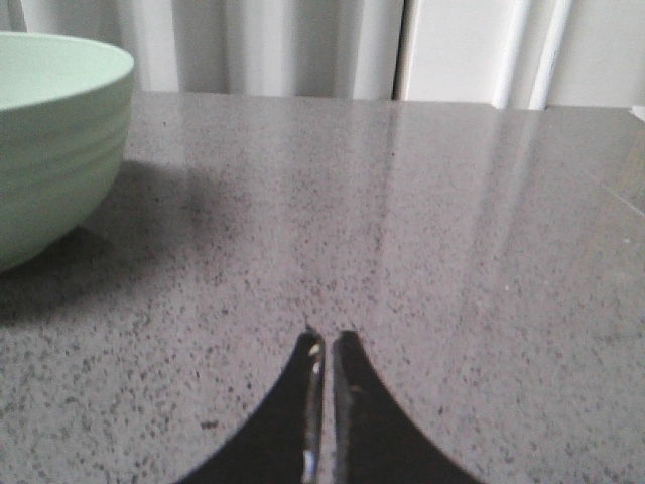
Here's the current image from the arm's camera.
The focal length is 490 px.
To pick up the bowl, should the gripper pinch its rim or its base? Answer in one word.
Rim
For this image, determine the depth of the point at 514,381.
The camera is separated from the point at 514,381 by 21.5 centimeters.
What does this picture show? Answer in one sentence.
It shows a mostly empty speckled surface with part of a pale green bowl on the left and a dark gripper at the bottom.
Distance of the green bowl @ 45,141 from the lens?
Looking through the camera, the green bowl @ 45,141 is about 20.6 centimeters away.
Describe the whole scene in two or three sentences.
A pale green bowl sits at the left edge of a speckled, greyish-pink surface, and only part of it is in view. The dark tips of a gripper reach in from the bottom centre, with nothing held between them. Pale vertical panels stand behind the far edge of the surface.
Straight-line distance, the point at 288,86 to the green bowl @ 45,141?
The straight-line distance between the point at 288,86 and the green bowl @ 45,141 is 44.9 centimeters.
